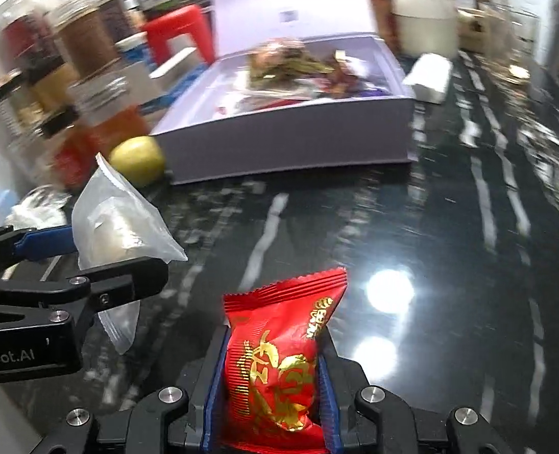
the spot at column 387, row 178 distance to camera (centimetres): 23
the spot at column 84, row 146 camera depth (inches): 13
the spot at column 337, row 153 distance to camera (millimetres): 248
